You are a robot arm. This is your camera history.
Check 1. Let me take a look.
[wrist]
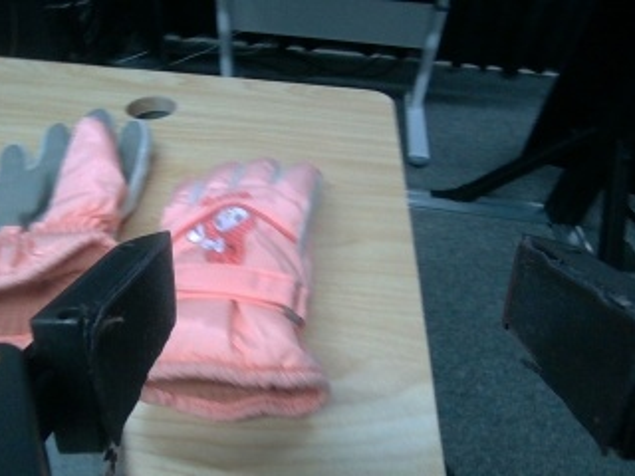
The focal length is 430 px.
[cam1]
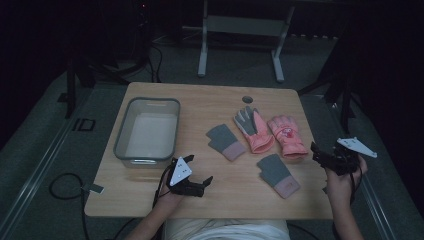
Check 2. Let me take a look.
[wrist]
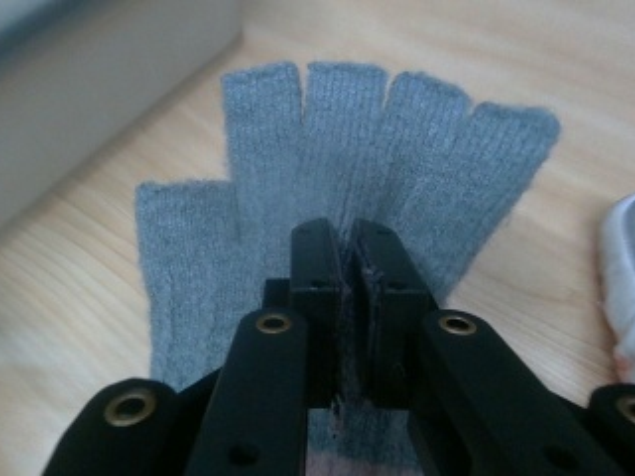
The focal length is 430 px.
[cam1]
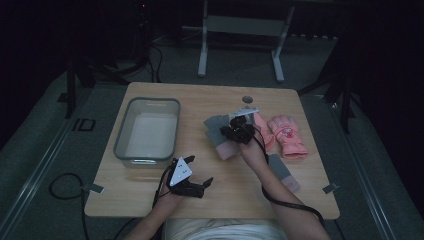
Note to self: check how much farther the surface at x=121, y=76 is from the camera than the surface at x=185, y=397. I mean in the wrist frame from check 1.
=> Estimated 264 mm.
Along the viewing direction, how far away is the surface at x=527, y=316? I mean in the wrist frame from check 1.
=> Around 90 mm.
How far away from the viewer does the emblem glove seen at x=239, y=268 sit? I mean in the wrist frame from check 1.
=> 223 mm.
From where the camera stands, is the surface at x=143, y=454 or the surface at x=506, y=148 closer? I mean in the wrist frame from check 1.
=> The surface at x=143, y=454 is nearer.
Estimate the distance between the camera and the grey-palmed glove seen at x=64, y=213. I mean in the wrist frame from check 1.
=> About 255 mm from the camera.
